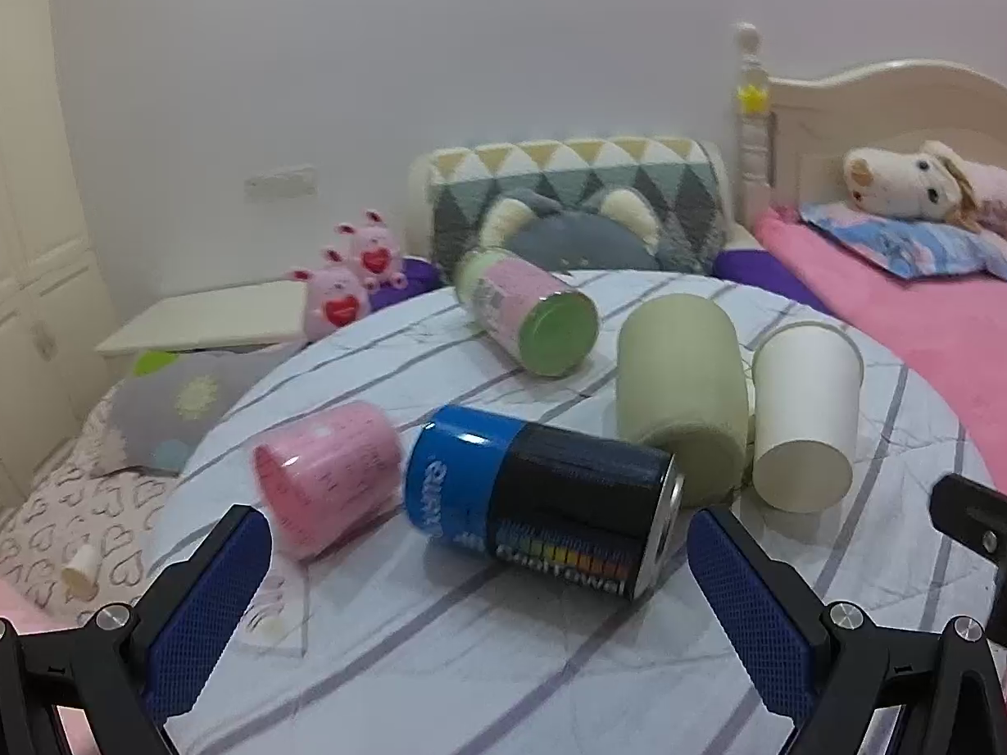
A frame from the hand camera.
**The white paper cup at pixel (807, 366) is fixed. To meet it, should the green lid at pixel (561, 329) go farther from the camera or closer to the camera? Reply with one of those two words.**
closer

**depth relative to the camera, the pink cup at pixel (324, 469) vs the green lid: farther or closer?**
closer

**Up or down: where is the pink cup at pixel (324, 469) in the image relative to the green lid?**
down

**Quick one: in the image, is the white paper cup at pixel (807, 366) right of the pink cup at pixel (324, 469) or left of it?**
right

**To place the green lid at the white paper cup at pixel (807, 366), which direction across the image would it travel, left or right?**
right

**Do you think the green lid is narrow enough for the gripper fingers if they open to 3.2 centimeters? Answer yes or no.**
no

